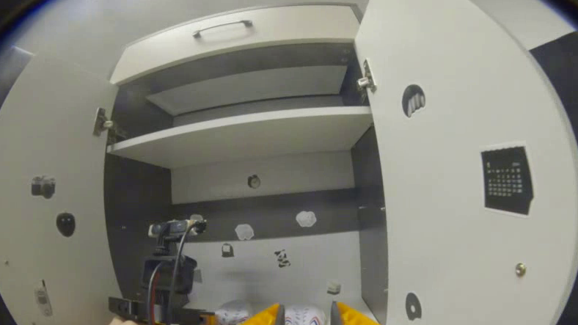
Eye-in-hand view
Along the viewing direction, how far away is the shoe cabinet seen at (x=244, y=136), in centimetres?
44.4 centimetres
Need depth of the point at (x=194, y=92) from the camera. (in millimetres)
548 millimetres
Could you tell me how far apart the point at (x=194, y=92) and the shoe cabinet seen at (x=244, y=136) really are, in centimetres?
24.4 centimetres
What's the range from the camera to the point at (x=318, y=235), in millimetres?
558 millimetres
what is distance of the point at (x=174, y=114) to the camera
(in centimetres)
66.0 centimetres
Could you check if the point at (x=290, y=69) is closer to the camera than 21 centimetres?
nope
